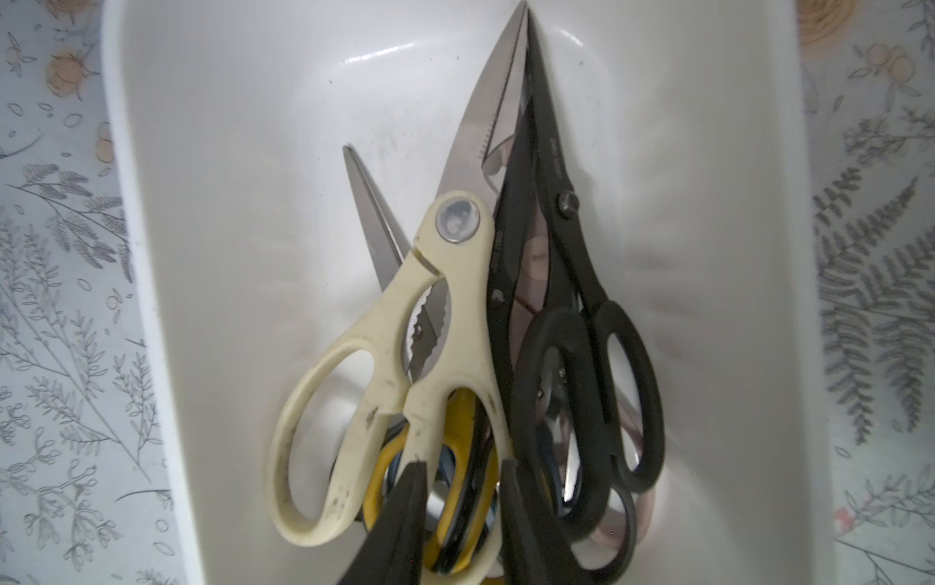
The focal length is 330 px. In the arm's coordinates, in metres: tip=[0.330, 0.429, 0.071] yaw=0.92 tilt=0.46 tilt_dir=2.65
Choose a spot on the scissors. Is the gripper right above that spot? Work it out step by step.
Scissors: at (453, 244)
Spot straight below the gripper: (467, 464)
Error right in the picture ≈ -0.006 m
Error up in the picture ≈ 0.066 m
Picture right, in the arm's axes = (cos(yaw), sin(yaw)) = (cos(0.92), sin(0.92)) = (0.606, 0.796)
Picture up, in the arm's axes = (-sin(yaw), cos(yaw)) = (-0.796, 0.606)
Move = error right * picture right + error up * picture up = -0.006 * (0.606, 0.796) + 0.066 * (-0.796, 0.606) = (-0.056, 0.035) m
Target = tip + move = (0.330, 0.429) + (-0.056, 0.035) = (0.274, 0.464) m
Distance to move = sqrt((-0.056)^2 + 0.035^2) = 0.066 m
Lined up (within 0.02 m)? 0.066 >= 0.02, so no
